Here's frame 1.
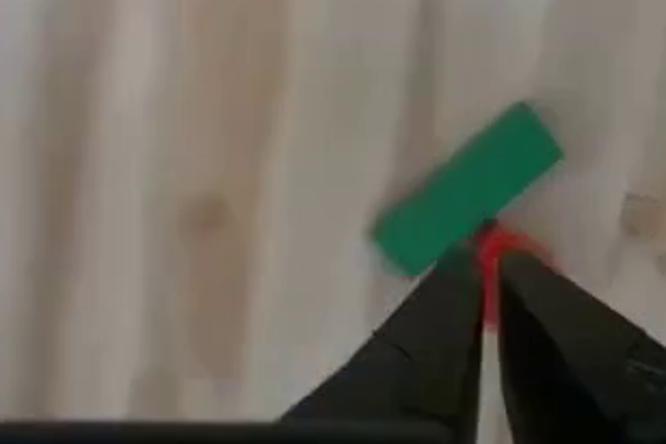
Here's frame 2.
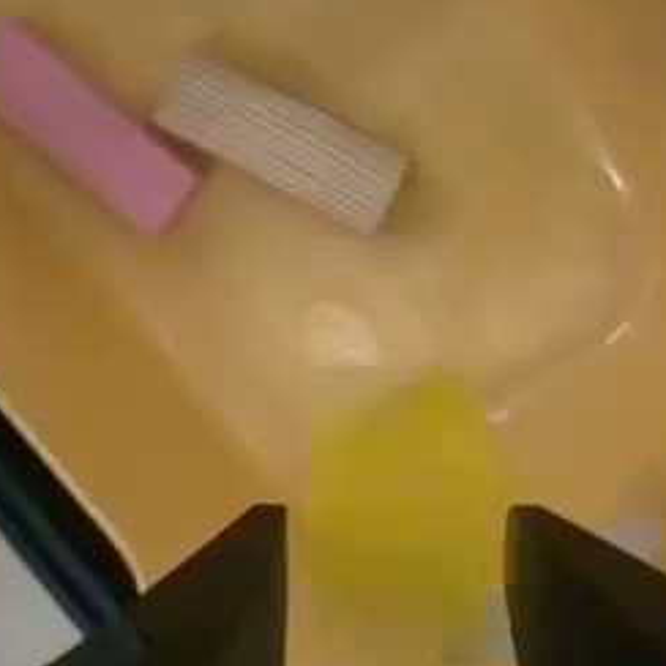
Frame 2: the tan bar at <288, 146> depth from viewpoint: 10.1 inches
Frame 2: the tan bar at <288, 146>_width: 1.0 inches
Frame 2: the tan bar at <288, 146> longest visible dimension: 2.9 inches
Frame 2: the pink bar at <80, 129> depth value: 10.5 inches
